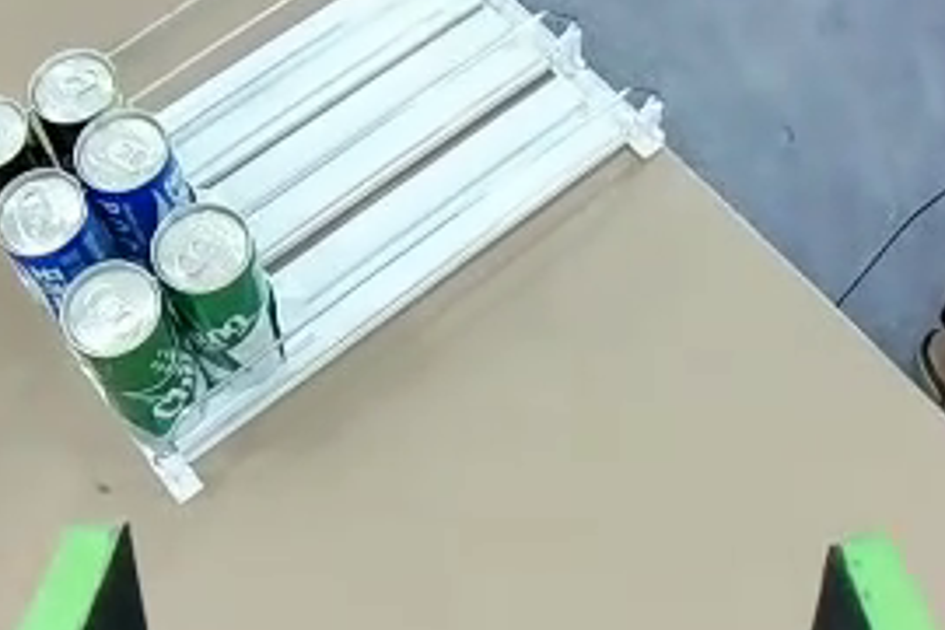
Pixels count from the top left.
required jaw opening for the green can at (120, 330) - 1.9 in
